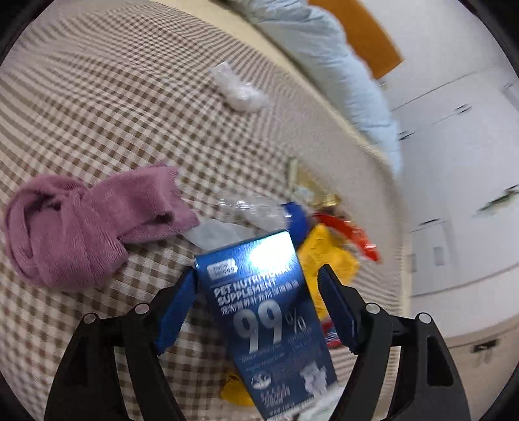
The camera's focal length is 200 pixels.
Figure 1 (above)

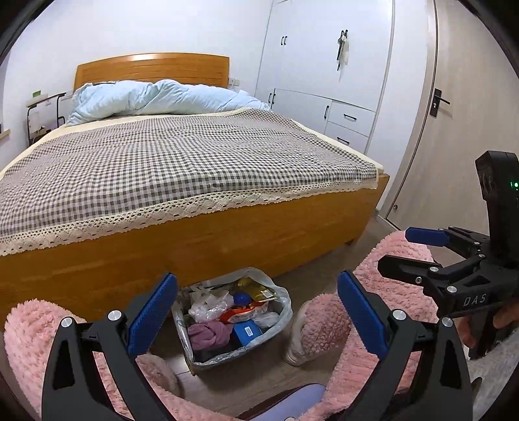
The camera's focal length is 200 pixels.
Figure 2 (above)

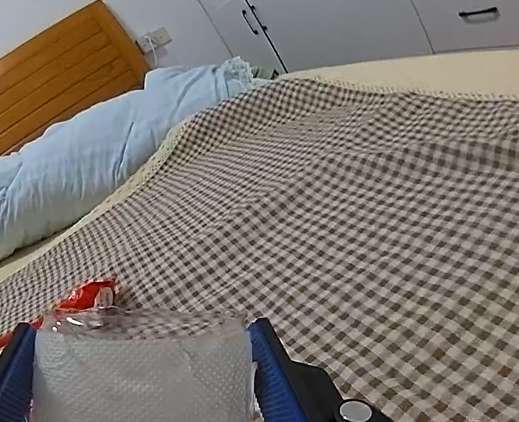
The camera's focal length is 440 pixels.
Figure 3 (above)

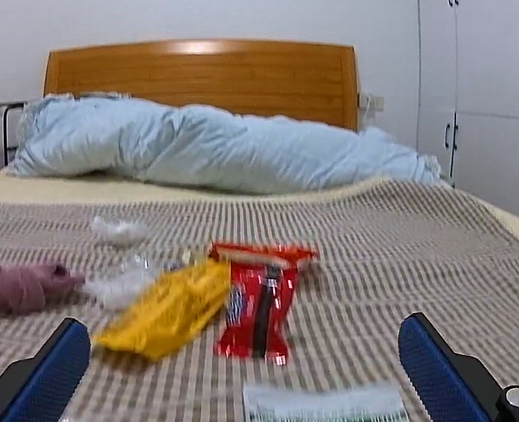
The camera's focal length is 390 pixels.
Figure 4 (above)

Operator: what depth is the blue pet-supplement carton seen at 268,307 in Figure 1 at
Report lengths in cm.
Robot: 11.3 centimeters
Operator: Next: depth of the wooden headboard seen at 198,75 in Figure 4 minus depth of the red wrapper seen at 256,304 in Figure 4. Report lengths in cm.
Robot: 159.3 centimeters
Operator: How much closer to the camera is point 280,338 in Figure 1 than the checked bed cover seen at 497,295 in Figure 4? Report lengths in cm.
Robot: 33.2 centimeters
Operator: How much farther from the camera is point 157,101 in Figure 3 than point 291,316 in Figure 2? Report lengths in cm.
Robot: 48.2 centimeters
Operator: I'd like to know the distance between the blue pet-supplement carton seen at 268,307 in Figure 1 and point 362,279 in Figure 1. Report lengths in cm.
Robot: 33.0 centimeters
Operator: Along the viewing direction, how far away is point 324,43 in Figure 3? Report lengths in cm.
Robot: 152.2 centimeters
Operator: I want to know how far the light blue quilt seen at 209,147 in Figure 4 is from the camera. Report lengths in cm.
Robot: 99.2 centimeters
